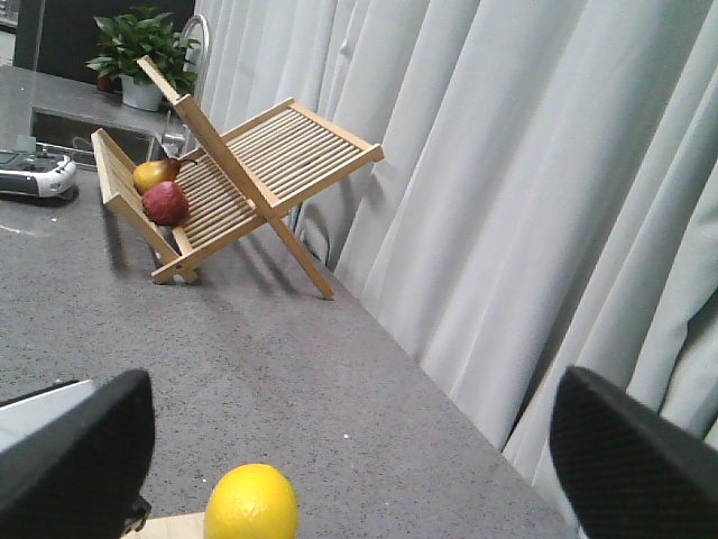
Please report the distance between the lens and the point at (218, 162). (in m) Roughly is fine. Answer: 0.76 meters
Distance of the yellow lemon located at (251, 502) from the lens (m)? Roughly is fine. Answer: 0.37 meters
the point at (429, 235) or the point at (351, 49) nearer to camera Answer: the point at (429, 235)
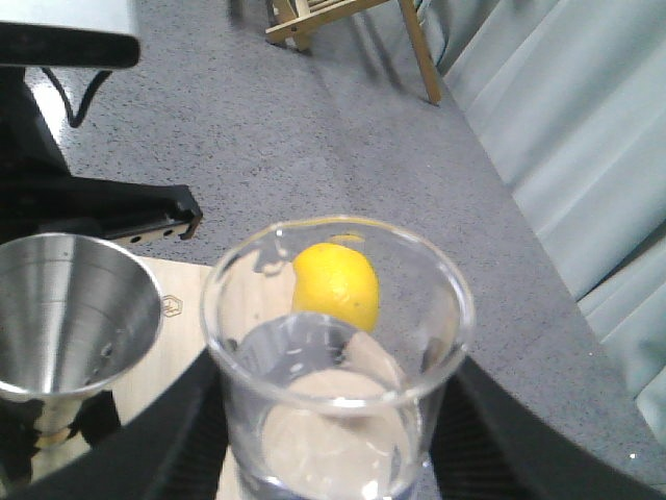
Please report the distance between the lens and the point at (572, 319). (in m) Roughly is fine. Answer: 0.56 meters
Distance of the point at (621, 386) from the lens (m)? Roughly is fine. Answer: 0.52 meters
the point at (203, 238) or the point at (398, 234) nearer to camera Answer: the point at (398, 234)
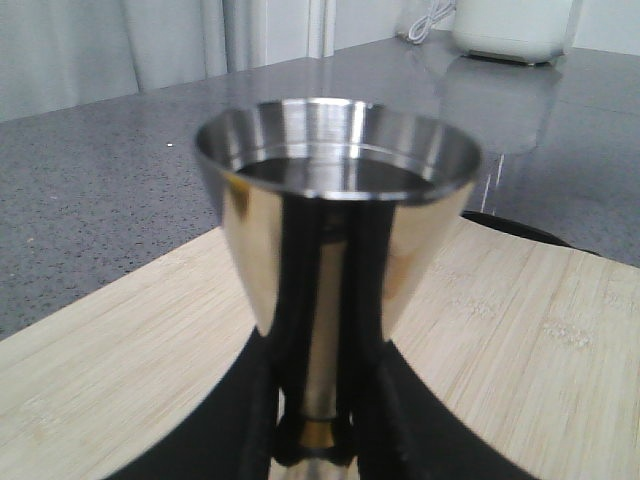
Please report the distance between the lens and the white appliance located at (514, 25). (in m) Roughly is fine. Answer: 0.86 meters
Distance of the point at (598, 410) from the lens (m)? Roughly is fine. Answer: 0.19 meters
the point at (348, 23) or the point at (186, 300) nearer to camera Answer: the point at (186, 300)
